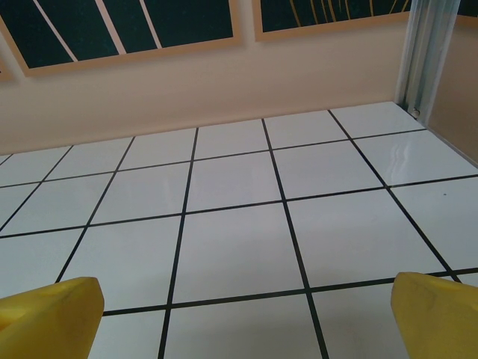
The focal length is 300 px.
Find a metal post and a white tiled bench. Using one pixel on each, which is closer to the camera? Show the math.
Metal post: at (429, 52), depth ≈ 41.8 cm
White tiled bench: at (231, 179), depth ≈ 33.0 cm
Depths: 33.0 < 41.8
Answer: white tiled bench
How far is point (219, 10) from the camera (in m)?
0.406
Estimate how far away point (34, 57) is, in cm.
42.8
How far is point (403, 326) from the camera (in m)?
0.086
